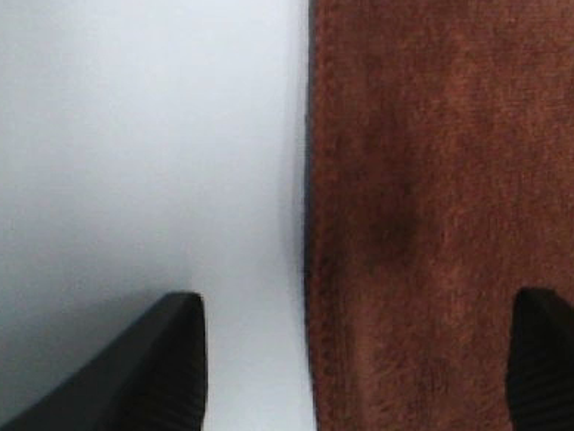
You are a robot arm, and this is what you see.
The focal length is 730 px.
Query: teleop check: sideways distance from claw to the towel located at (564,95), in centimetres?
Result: Measured left/right from the fingertips, the towel located at (564,95) sits 5.4 centimetres to the right.
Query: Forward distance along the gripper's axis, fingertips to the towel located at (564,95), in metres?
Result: The approach-axis offset between the TCP and the towel located at (564,95) is 0.075 metres.
